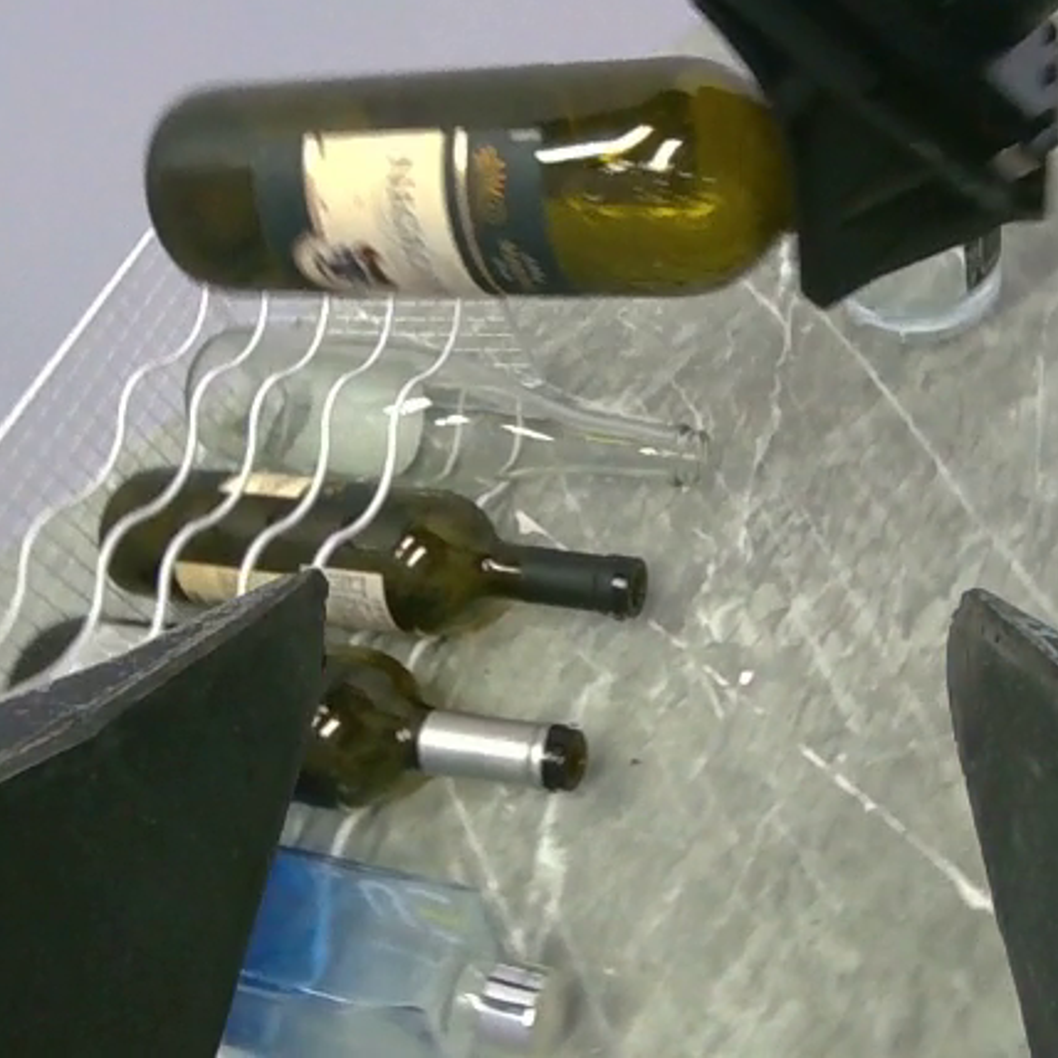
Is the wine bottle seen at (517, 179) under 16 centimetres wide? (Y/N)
Y
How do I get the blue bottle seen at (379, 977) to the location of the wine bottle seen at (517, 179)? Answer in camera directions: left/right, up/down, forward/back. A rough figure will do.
right by 7 centimetres; up by 28 centimetres; back by 10 centimetres
